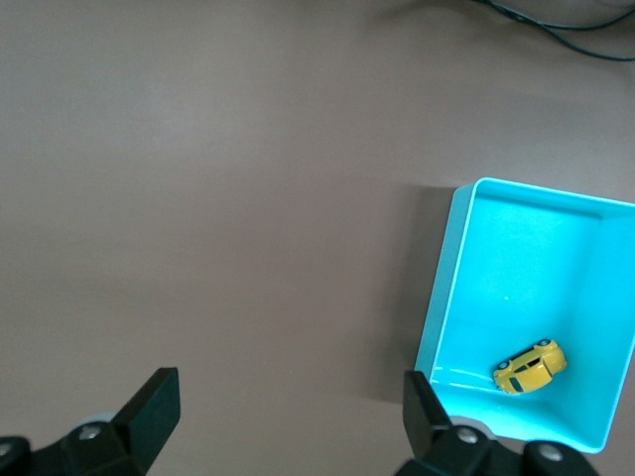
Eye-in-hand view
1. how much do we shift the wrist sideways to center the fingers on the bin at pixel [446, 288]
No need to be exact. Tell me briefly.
Measured left/right from the fingertips, the bin at pixel [446, 288] sits 7 inches to the right.
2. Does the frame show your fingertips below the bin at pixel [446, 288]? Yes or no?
Yes.
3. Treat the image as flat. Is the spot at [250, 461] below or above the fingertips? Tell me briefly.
In the image, the spot at [250, 461] is below the fingertips.
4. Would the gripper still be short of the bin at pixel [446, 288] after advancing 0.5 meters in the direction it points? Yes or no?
no
